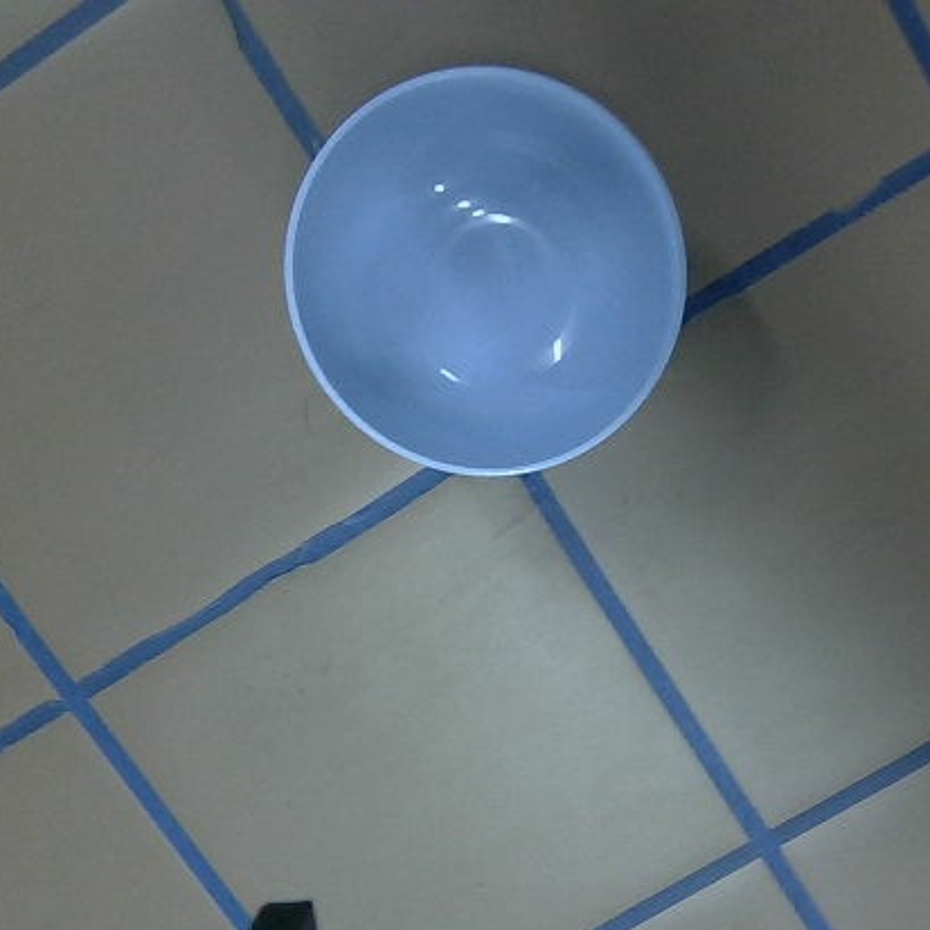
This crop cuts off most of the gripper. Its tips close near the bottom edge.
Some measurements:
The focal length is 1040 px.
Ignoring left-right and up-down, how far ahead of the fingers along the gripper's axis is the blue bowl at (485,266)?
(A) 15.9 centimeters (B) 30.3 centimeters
(B)

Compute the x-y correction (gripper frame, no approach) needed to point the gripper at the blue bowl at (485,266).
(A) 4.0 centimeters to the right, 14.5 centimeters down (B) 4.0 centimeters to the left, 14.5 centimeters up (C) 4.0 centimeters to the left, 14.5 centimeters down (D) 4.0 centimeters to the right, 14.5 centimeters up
(B)

